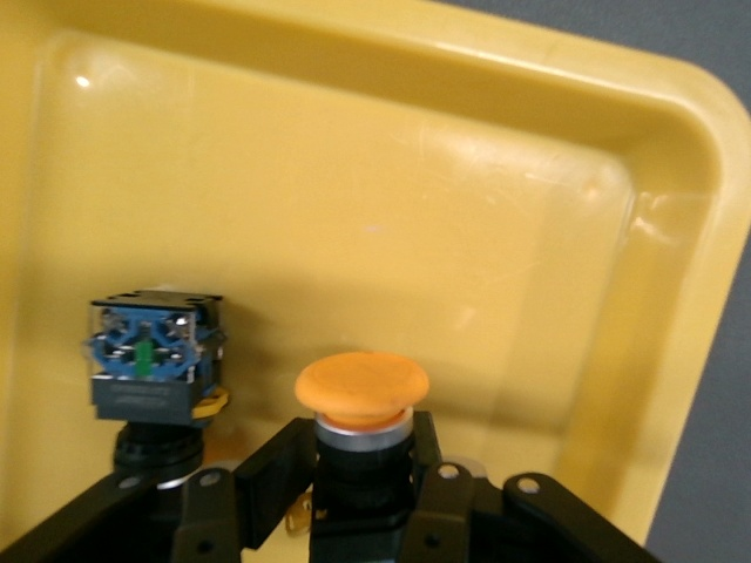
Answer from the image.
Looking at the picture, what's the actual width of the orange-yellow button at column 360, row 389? 38 millimeters
